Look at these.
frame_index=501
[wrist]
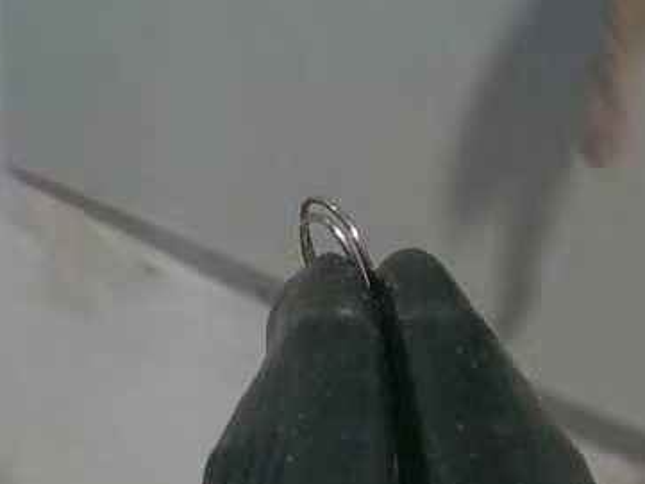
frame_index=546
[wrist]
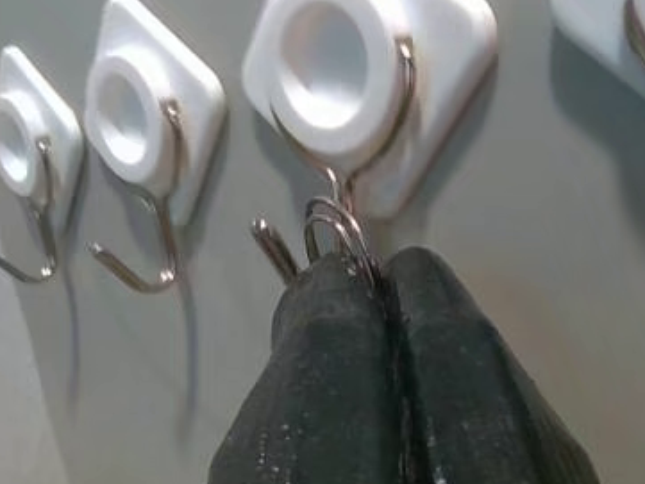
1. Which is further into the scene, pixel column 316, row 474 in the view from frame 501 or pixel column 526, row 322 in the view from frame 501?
pixel column 526, row 322 in the view from frame 501
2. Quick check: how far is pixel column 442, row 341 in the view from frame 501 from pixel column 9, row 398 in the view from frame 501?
30.9 cm
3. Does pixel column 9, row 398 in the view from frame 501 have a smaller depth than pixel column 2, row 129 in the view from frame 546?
no
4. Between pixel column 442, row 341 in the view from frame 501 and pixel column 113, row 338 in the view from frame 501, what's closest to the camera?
pixel column 442, row 341 in the view from frame 501
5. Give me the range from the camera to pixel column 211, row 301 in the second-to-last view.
23.0 cm
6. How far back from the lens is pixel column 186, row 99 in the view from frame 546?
14.8 cm
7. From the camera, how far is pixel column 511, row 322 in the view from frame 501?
16.4 cm
